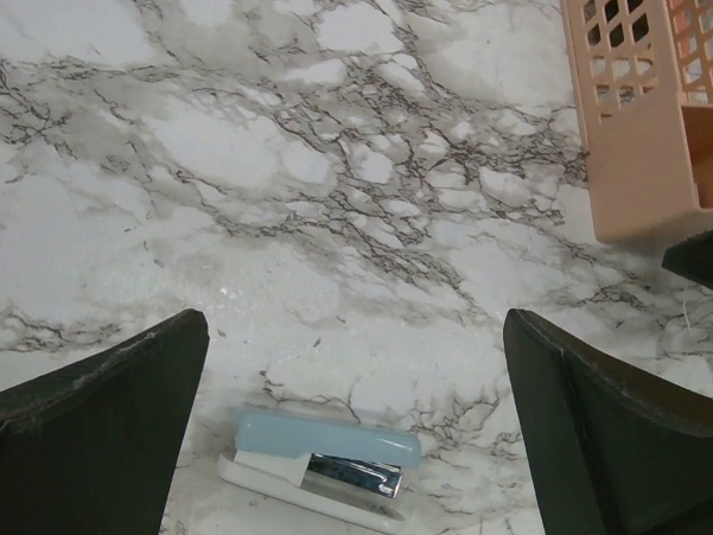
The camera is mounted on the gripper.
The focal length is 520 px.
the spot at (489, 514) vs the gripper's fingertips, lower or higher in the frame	lower
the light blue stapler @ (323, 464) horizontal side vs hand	left
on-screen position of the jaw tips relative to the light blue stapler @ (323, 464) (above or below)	above
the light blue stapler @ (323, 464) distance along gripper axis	11 millimeters
